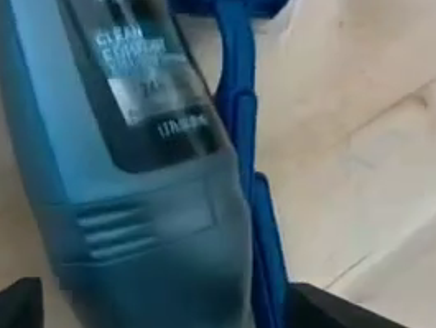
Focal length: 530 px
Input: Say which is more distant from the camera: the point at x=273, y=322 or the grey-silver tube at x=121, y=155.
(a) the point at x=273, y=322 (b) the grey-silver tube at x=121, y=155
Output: a
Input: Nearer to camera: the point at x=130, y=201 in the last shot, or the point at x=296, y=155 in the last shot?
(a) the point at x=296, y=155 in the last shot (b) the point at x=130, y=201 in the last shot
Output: b
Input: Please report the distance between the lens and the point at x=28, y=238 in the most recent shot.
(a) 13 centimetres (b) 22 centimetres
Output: a
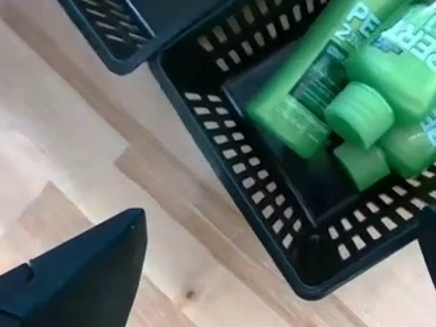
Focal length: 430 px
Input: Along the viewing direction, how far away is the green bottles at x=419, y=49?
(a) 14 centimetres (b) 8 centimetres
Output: a
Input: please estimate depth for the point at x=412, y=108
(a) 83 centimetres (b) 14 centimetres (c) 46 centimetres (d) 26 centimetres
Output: b
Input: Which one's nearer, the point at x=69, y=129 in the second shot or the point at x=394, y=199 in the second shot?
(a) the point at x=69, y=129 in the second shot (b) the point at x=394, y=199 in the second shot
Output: b
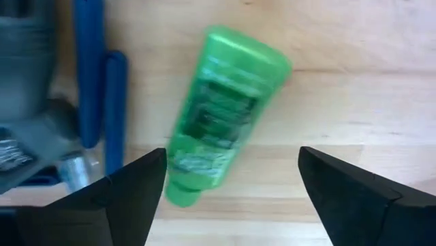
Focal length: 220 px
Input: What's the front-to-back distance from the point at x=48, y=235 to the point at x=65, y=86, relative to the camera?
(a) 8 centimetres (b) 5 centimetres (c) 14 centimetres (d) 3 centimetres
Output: a
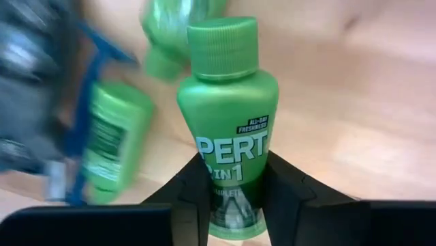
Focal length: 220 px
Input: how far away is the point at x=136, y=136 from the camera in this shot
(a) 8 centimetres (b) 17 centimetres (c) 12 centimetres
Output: b
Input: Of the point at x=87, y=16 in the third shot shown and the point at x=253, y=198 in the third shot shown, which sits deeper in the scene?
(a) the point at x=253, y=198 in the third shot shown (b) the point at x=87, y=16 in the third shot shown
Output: a
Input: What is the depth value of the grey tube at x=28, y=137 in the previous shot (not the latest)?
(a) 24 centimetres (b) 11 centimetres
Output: b
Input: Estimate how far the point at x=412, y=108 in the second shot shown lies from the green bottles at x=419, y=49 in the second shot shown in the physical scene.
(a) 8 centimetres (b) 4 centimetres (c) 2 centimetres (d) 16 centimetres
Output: c
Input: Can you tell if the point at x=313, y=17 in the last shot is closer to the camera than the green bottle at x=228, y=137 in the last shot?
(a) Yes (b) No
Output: b
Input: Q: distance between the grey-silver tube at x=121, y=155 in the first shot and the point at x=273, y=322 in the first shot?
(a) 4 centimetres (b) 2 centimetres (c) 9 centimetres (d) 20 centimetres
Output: c
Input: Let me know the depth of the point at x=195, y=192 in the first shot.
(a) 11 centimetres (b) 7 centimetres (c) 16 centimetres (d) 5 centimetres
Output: a
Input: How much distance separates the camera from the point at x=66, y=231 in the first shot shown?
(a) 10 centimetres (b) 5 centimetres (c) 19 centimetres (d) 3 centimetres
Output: a
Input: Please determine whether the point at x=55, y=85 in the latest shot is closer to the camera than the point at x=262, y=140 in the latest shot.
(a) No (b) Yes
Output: a
